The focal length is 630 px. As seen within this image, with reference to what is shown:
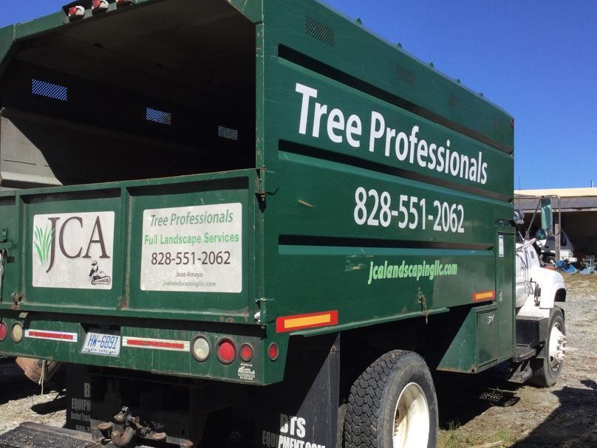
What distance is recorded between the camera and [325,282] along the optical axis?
3.56m

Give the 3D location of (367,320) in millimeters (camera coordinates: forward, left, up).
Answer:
(3939, -433, -607)

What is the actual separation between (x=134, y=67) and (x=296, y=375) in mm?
2851

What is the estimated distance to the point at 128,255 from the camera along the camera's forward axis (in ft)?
12.0

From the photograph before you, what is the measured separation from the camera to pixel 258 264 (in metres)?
3.11

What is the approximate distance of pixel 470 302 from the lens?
541cm

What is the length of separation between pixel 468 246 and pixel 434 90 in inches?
56.0

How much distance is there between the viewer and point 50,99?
191 inches

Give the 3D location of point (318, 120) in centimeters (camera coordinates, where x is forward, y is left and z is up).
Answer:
(360, -11, 59)

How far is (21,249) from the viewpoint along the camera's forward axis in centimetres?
418

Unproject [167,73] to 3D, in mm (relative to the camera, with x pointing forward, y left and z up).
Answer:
(5348, 1104, 1268)

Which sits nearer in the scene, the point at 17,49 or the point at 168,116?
the point at 17,49

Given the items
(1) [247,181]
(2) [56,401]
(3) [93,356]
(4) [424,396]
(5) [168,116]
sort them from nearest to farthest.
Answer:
(1) [247,181] → (3) [93,356] → (4) [424,396] → (5) [168,116] → (2) [56,401]

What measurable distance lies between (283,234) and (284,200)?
176 mm

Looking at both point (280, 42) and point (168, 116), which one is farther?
point (168, 116)

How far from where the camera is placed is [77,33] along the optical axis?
428 cm

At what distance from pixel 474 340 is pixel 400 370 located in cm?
140

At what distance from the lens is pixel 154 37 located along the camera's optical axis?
440 cm

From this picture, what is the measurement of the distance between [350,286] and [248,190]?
3.31 ft

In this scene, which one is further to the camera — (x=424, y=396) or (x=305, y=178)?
(x=424, y=396)

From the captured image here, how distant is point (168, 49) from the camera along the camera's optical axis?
4.73 meters

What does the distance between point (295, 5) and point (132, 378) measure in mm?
2511

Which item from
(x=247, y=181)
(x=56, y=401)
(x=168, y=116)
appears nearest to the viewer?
(x=247, y=181)
